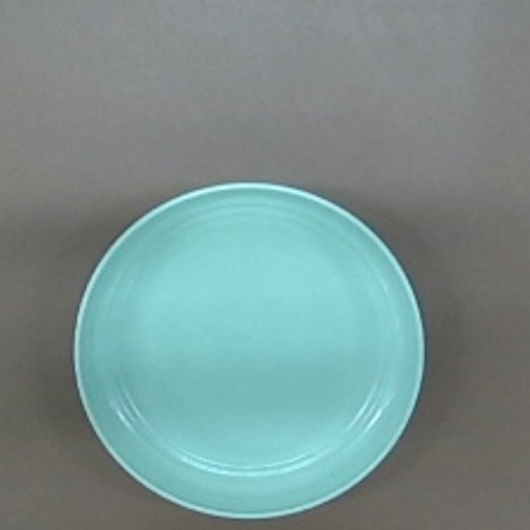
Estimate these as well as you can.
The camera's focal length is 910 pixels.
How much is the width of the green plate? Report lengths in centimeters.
The physical width of the green plate comes out to 19.7 cm.

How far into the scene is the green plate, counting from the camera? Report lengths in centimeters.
Along the camera's viewing axis, the green plate is 53.5 cm out.

